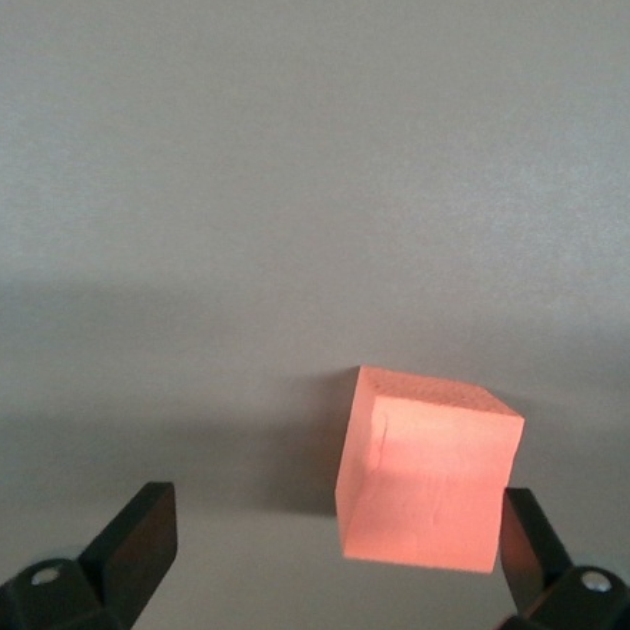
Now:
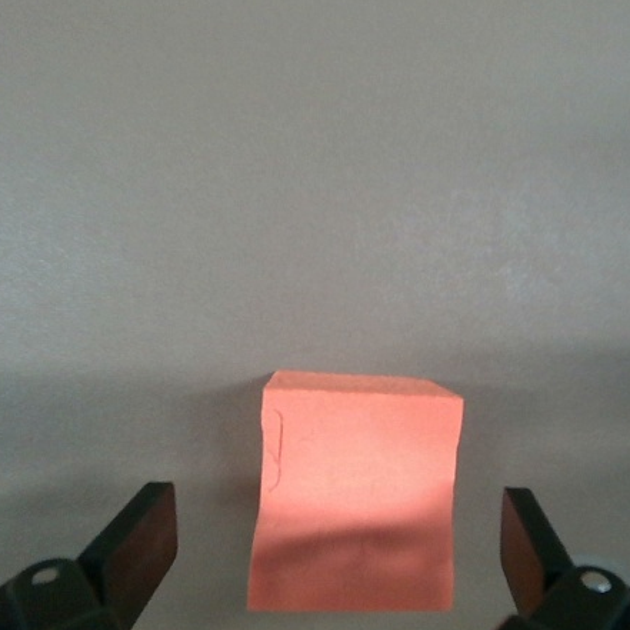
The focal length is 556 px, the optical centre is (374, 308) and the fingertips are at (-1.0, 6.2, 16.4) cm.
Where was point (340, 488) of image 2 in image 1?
[423, 476]
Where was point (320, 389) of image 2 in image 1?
[416, 398]
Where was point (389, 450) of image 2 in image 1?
[463, 452]
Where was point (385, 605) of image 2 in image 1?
[445, 565]
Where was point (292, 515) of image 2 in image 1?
[387, 492]
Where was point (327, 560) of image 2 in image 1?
[409, 529]
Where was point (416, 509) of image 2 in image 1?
[478, 499]
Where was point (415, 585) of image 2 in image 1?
[469, 553]
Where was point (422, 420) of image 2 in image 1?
[490, 431]
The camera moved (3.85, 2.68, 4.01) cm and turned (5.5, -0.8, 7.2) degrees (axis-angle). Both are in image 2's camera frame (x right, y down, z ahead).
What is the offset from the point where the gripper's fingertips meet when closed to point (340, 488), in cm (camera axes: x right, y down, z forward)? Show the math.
Same point in image 1: (423, 476)
Lens distortion: small
Without the rotation = (423, 476) rotated by (-5.5, 0.8, -7.2) degrees = (457, 528)
Disparity in x = 457 - 340 = 117 px
Pixels from centre = 457 - 374 = 83 px
Depth = (focal length · move right - pixels from centre · move ahead) / disparity = (556 · 3.85 - 83 · 4.01) / 117 = (2140.6 - 332.83) / 117 = 1807.77 / 117 = 15.5 cm
Right of the camera = (x - centre x) · depth / focal length = (340 - 374) · 15.5 / 556 = -0.9 cm
Down from the camera = (y - centre y) · depth / focal length = (488 - 308) · 15.5 / 556 = 5.0 cm
Offset = (right, down, depth) - fingertips = (-0.9, 5.0, 15.5) - (-1.0, 6.2, 16.4) = (0.1, -1.2, -0.9) cm
If I closed now, would that point be between the fingertips? maybe
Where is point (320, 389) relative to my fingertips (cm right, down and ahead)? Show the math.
Same point in image 1: (416, 398)
Lens distortion: small
Without the rotation = (416, 398) rotated by (-5.5, 0.8, -7.2) degrees = (439, 447)
Disparity in x = 439 - 320 = 119 px
Pixels from centre = 439 - 374 = 65 px
Depth = (focal length · move right - pixels from centre · move ahead) / disparity = (556 · 3.85 - 65 · 4.01) / 119 = (2140.6 - 260.65) / 119 = 1879.95 / 119 = 15.8 cm
Right of the camera = (x - centre x) · depth / focal length = (320 - 374) · 15.8 / 556 = -1.5 cm
Down from the camera = (y - centre y) · depth / focal length = (389 - 308) · 15.8 / 556 = 2.3 cm
Offset = (right, down, depth) - fingertips = (-1.5, 2.3, 15.8) - (-1.0, 6.2, 16.4) = (-0.5, -3.9, -0.6) cm
If I closed now, would that point be between the fingertips? no
